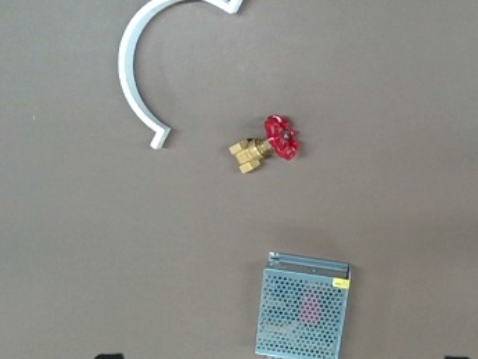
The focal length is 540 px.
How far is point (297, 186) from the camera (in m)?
0.629
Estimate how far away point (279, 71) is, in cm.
60.3
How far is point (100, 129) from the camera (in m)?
0.629
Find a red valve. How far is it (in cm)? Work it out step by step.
Pixel: (277, 128)
Endpoints: (271, 115), (292, 157)
Apparent span = sqrt((292 - 271)^2 + (157 - 115)^2) = 47 px
Real span: about 5.1 cm
Depth = focal length * real span / apparent span = 540 * 5.1 / 47 = 58.6 cm
